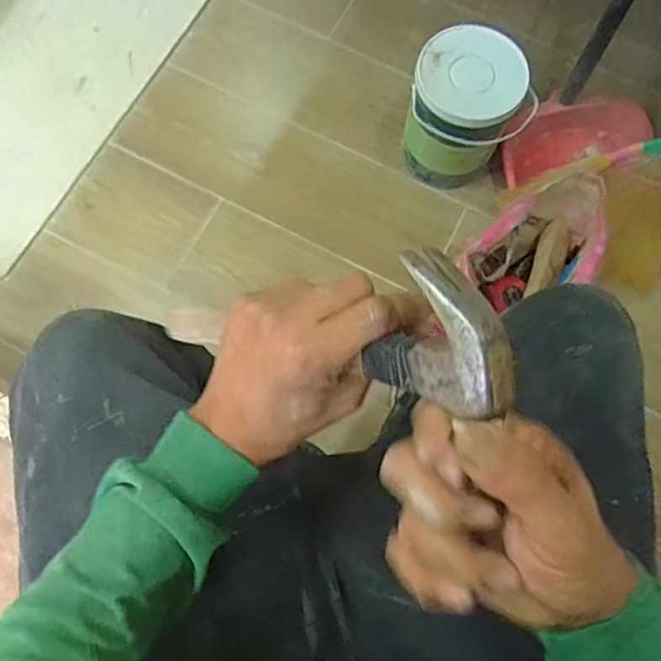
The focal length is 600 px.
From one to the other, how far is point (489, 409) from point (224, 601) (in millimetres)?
274

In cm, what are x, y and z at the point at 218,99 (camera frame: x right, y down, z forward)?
(-21.2, -43.7, 112.7)

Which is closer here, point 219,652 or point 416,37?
point 219,652

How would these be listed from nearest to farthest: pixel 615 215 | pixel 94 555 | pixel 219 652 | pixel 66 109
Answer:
1. pixel 94 555
2. pixel 219 652
3. pixel 615 215
4. pixel 66 109

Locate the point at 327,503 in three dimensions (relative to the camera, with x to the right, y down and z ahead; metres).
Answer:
(-0.002, 0.132, 0.455)

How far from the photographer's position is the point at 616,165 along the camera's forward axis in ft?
3.197

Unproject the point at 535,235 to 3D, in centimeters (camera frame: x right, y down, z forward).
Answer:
(35.0, -16.2, 101.9)

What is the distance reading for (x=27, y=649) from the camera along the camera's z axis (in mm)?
310

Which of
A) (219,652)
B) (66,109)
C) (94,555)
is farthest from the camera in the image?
(66,109)

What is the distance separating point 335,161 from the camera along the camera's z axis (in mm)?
1109

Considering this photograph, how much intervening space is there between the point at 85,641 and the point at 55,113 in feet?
3.519

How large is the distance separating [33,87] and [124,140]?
22.4 centimetres

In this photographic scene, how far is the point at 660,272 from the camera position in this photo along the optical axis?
1.067 metres

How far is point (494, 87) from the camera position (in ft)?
2.974

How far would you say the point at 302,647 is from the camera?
426mm

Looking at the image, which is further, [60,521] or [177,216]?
[177,216]

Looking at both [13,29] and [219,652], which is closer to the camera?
[219,652]

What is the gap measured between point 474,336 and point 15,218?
1047mm

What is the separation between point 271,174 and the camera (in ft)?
3.640

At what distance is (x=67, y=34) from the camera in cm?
120.6

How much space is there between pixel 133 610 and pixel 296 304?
191mm

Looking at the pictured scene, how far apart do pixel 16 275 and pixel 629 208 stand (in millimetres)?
1059

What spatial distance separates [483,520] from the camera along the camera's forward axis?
0.880 ft
